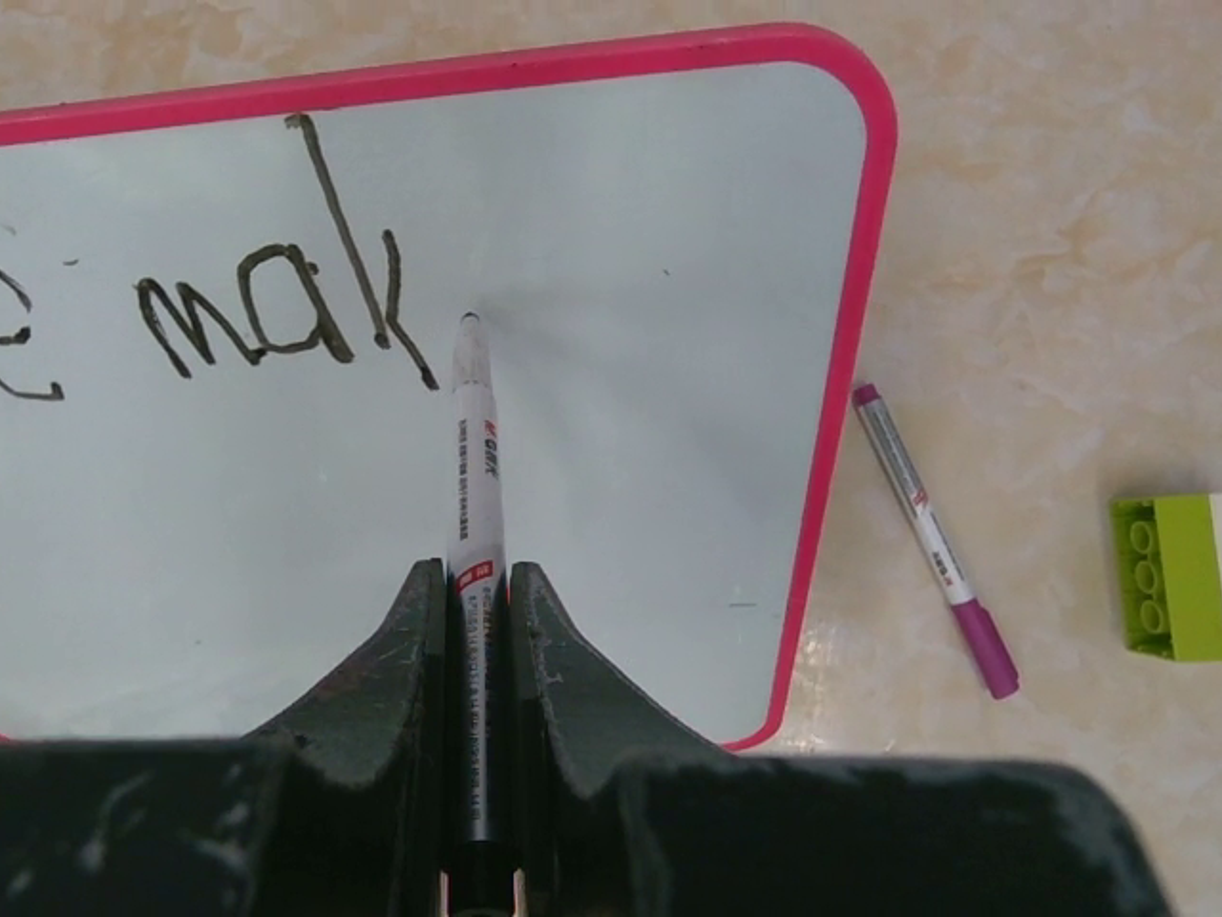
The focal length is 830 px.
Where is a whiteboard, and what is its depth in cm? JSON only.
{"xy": [147, 507], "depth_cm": 26.0}
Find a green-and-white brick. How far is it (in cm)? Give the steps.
Pixel: (1203, 597)
Edge pixels: (1192, 495), (1209, 660)
Apparent size = √((1209 - 1192)² + (660 - 495)²) = 166 px
Physical size ≈ 6.3 cm
Depth = focal length · physical size / apparent size = 830 · 6.3 / 166 = 31.5 cm
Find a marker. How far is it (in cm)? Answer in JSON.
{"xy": [972, 619], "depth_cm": 34.4}
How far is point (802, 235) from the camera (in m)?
0.18
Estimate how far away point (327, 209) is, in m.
0.19
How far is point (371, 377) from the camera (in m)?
0.22
